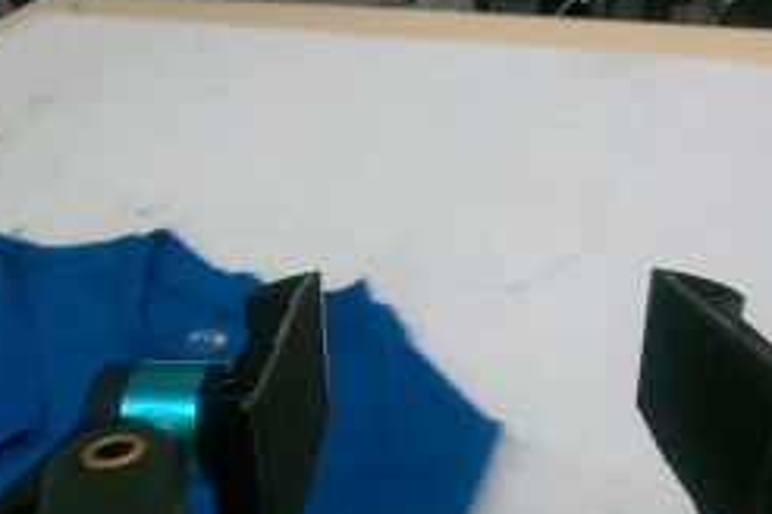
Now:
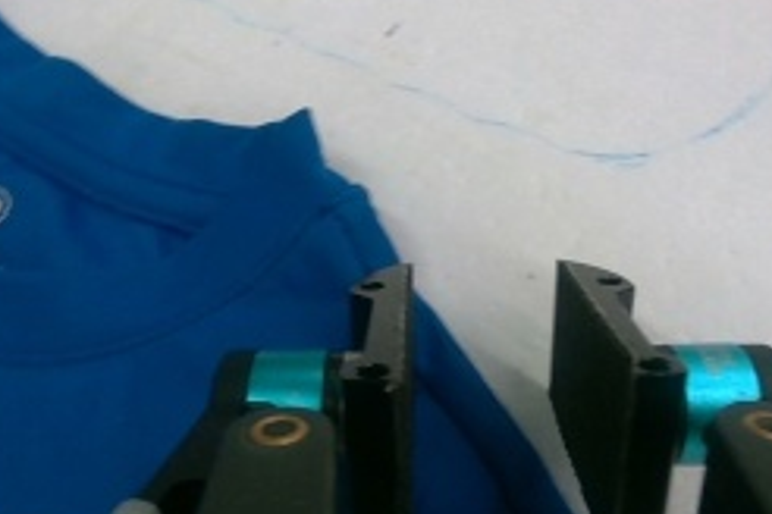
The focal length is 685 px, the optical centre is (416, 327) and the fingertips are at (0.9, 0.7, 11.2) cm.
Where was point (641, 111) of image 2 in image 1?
[518, 264]
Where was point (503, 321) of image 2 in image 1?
[481, 379]
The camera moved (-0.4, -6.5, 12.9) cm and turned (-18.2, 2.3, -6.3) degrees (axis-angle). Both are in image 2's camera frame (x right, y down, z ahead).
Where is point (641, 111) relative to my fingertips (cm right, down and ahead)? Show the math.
Match in image 1: (518, 264)
Lens distortion: small
With the camera's turn undone = (518, 264) rotated by (18.2, -2.3, 6.3) degrees = (516, 43)
Disparity in x = 516 − 641 = -125 px
Pixels from centre = 516 − 416 = 100 px
Depth = (focal length × move right − pixels from centre × move ahead) / disparity = (685 × (-0.4) − 100 × 12.9) / (-125) = (-274 − 1290) / (-125) = -1564 / (-125) = 12.5 cm
Right of the camera = (x − centre x) × depth / focal length = (641 − 416) × 12.5 / 685 = 4.1 cm
Down from the camera = (y − centre y) × depth / focal length = (111 − 327) × 12.5 / 685 = -3.9 cm
Offset = (right, down, depth) − fingertips = (4.1, -3.9, 12.5) − (0.9, 0.7, 11.2) = (3.2, -4.6, 1.3) cm
Would closing now pinch that exact spot? no
